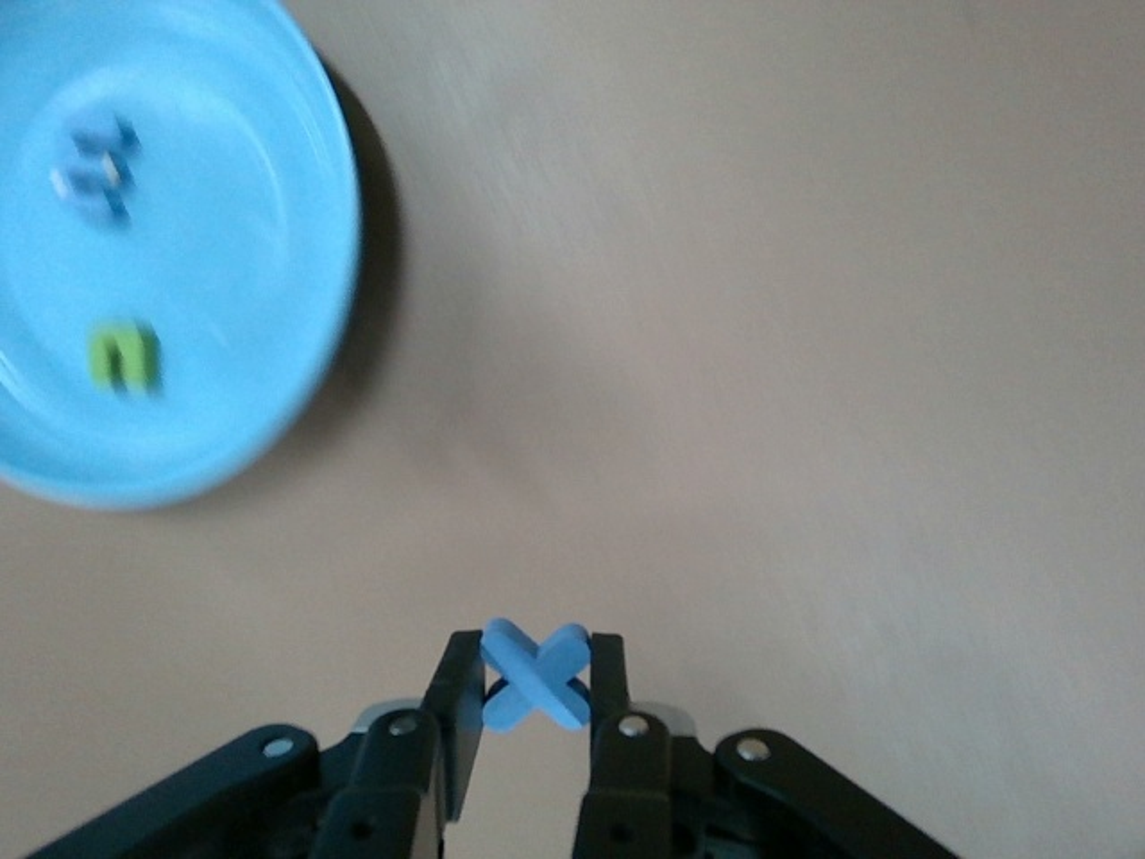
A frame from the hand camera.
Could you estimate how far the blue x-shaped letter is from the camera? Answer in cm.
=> About 14 centimetres.
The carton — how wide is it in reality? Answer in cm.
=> I can't answer that: there isn't a carton in the photo.
